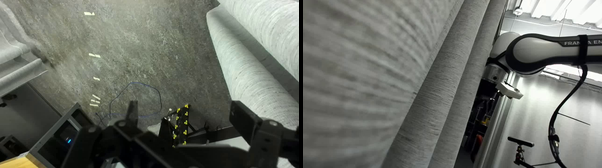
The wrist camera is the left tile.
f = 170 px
what depth is the dark floor seen at <145, 51> at
Answer in feet. Answer in JSON.

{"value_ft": 4.8}

I'm wondering how far the dark floor seen at <145, 51> is from the spot at pixel <103, 83>. Answer in feet. Answer in JSON.

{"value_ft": 1.9}

Of the spot at pixel <113, 87> and the spot at pixel <290, 145>, which has the smaller depth? Answer in JSON.

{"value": "spot at pixel <290, 145>"}

Does the spot at pixel <170, 54> lie beyond 9 feet of the camera? Answer in JSON.

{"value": false}

What is the direct line distance between the spot at pixel <113, 87> and the spot at pixel <291, 145> in feet? Answer in JSON.

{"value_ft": 5.6}

